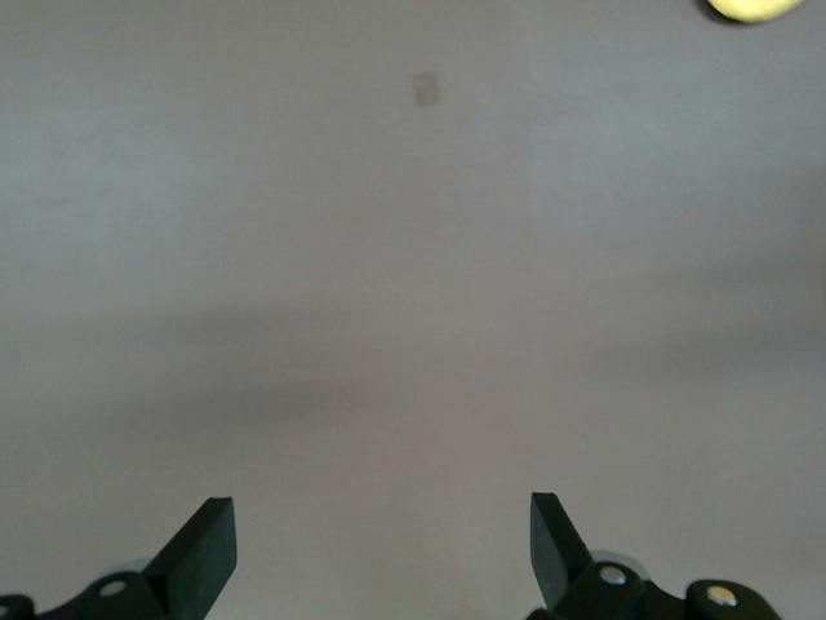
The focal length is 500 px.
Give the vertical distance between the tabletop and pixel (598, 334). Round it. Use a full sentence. Relative to the tabletop, the height of pixel (598, 334) is 0.00 meters.
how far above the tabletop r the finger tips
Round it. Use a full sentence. The fingertips are 0.36 meters off the tabletop.
